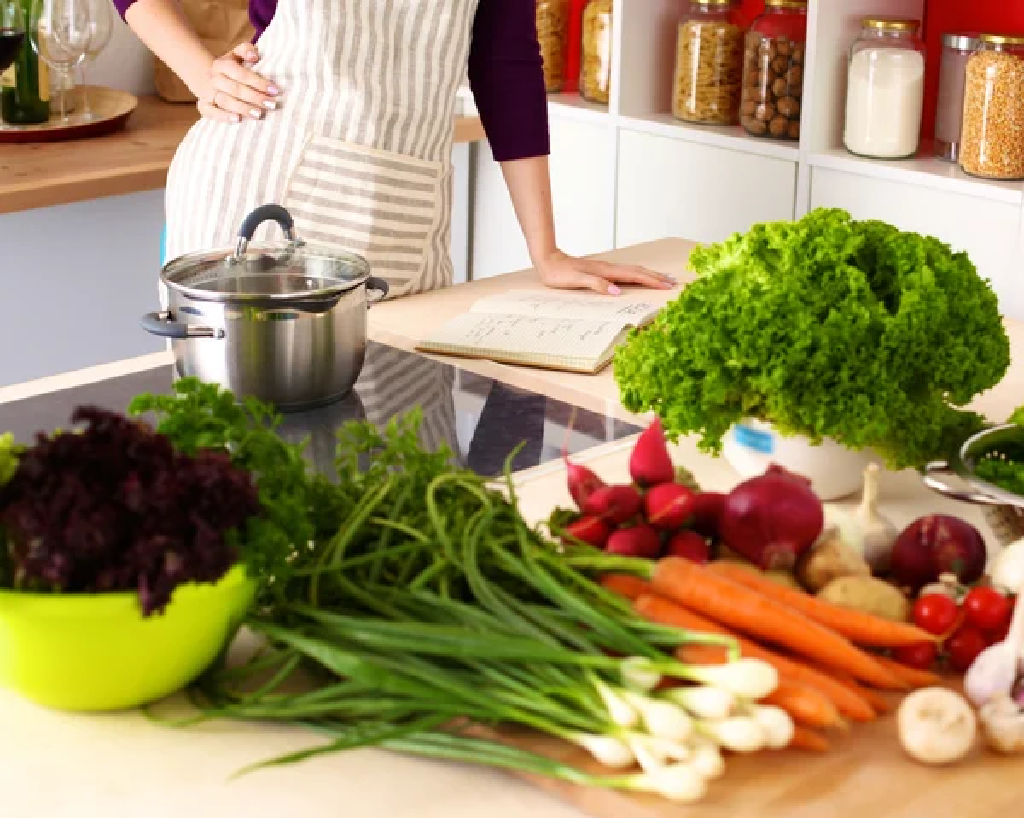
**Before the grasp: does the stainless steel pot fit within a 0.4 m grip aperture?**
Yes.

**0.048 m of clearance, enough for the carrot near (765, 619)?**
Yes.

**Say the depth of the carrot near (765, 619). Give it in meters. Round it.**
1.6 m.

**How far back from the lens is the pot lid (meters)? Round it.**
2.2 m.

